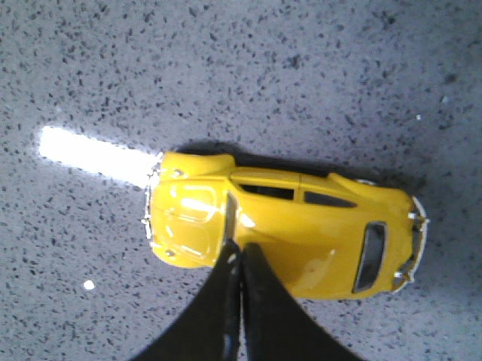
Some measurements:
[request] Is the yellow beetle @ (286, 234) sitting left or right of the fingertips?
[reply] right
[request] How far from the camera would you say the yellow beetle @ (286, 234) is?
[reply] around 12.3 cm
